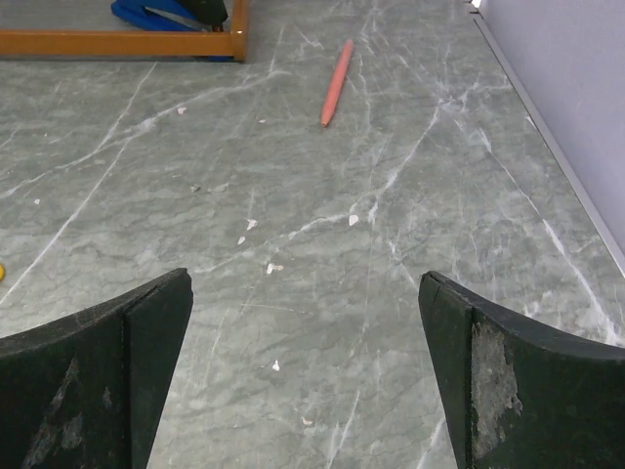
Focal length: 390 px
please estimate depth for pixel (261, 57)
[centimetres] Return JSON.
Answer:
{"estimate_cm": 40.9}
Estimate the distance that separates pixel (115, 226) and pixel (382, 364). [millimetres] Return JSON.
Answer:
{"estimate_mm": 213}
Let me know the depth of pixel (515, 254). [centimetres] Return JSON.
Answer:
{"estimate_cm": 29.0}
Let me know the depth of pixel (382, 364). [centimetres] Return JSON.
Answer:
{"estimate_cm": 23.8}
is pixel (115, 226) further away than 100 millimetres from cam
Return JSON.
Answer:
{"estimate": true}
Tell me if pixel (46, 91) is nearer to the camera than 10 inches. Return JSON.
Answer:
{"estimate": false}
